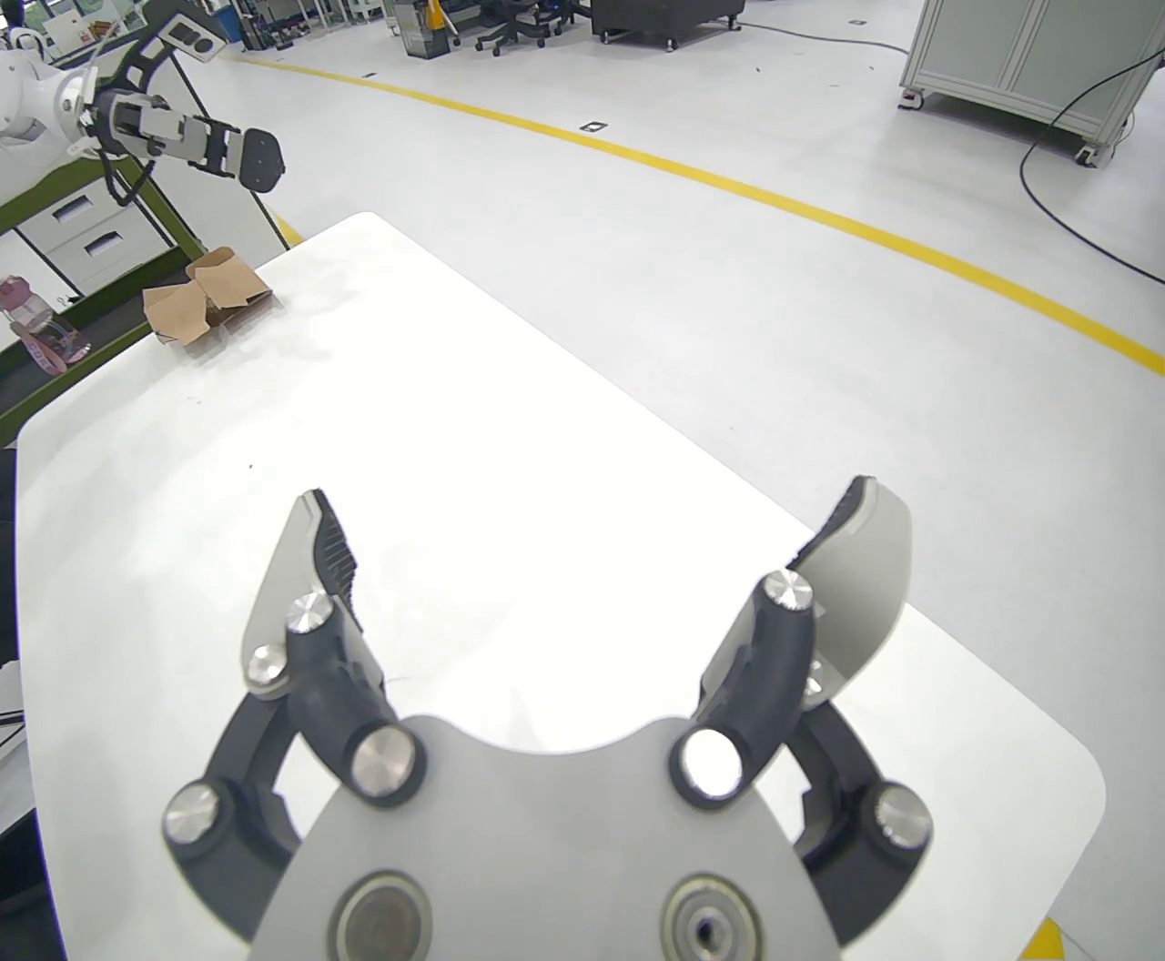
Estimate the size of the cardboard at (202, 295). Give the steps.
Actual size ≈ 14.3 cm
Endpoints: (151, 326), (249, 268)
Apparent size = √((249 - 151)² + (326 - 268)²) = 114 px
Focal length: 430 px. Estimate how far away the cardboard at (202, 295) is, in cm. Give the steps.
Distance from the camera = focal length × actual size / apparent size = 430 × 14.3 / 114 = 53.9 cm
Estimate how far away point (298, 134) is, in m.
2.311
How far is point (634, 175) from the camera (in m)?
1.785
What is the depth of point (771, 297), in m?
1.354
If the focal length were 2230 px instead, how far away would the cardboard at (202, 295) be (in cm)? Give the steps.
Distance from the camera = focal length × actual size / apparent size = 2230 × 14.3 / 114 = 279.7 cm
